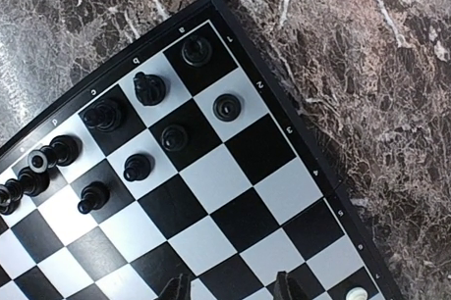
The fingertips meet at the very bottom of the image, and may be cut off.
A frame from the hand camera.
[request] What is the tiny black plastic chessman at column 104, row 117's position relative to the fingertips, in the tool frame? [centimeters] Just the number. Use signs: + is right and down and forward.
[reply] (-7.1, -1.3, 9.9)
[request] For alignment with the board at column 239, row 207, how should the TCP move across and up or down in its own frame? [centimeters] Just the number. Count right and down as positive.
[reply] (0.4, 4.4)
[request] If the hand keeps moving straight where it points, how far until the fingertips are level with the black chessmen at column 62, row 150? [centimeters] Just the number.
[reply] 9.1
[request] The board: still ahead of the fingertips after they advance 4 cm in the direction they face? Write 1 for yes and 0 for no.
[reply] 1
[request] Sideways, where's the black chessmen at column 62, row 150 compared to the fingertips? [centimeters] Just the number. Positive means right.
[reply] -9.9
